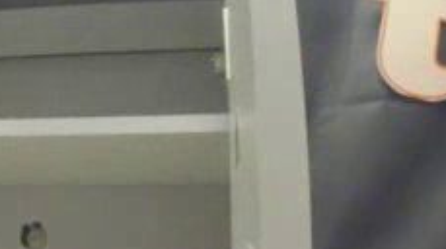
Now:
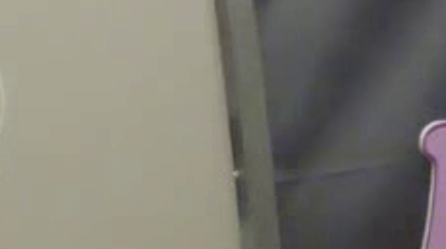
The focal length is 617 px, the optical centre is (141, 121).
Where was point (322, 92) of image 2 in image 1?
[342, 243]
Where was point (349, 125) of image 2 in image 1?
out of view
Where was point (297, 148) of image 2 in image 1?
out of view
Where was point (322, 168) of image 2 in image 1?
out of view
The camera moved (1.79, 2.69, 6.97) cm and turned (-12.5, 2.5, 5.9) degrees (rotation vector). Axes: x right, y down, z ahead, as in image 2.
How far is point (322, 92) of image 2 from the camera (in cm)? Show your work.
Match in image 1: (342, 243)
Lens distortion: too large to triangulate
Estimated depth ≈ 82.3 cm
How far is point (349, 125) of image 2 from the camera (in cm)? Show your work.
Match in image 1: out of view, so can't triangulate
Estimated depth ≈ 81.8 cm
